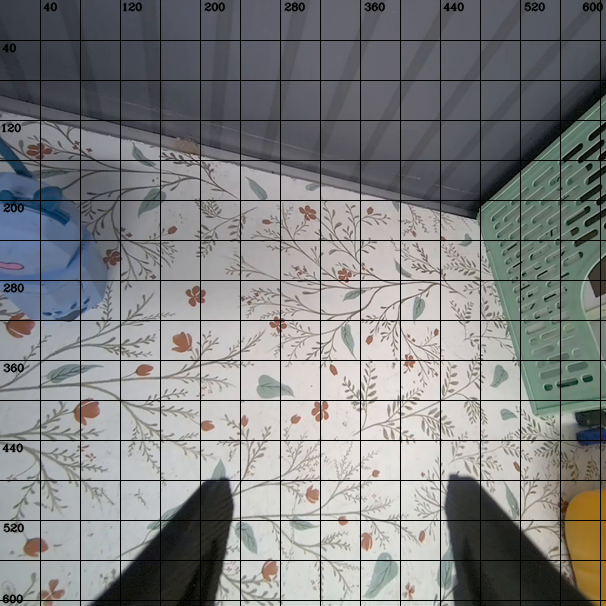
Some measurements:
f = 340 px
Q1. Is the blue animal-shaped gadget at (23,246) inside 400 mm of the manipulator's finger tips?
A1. yes

